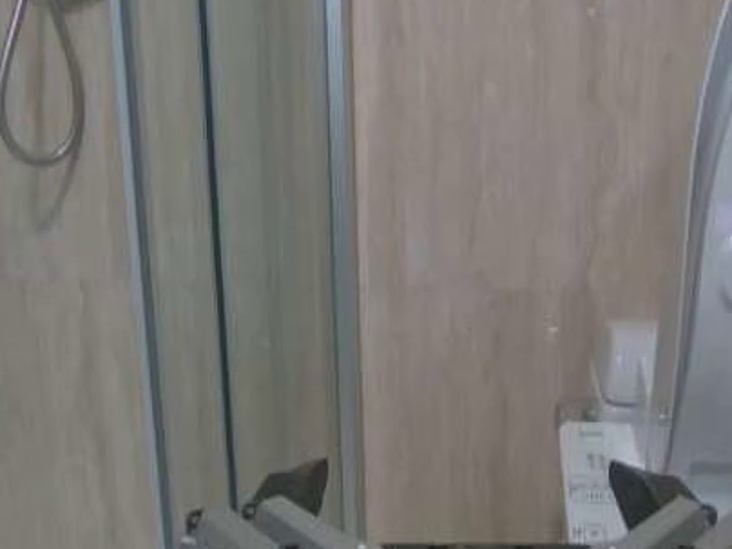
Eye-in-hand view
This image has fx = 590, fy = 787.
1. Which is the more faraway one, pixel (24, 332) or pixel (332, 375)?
pixel (24, 332)
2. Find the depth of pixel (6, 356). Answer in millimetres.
1112 mm
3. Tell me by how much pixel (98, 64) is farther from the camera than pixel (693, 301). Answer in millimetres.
493 mm
